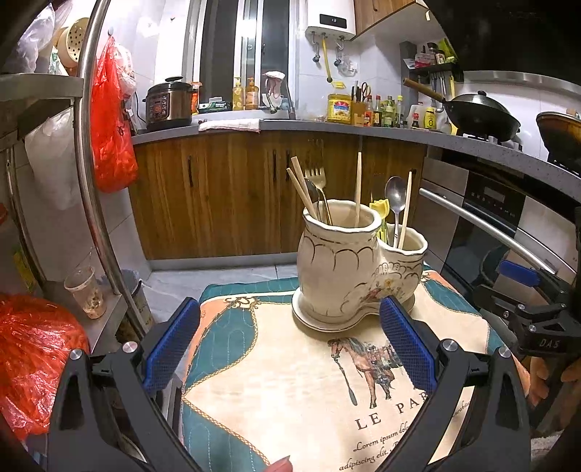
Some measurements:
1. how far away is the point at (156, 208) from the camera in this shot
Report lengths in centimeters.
It's roughly 100.9 cm from the lens.
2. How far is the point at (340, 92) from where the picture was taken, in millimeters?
The camera is 1284 mm from the point at (340, 92).
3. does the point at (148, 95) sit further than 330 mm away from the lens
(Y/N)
Y
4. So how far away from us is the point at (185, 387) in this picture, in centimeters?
Looks like 18.9 cm.
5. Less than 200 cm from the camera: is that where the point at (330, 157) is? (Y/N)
Y
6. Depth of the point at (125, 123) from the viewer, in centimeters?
63.8 cm, roughly.
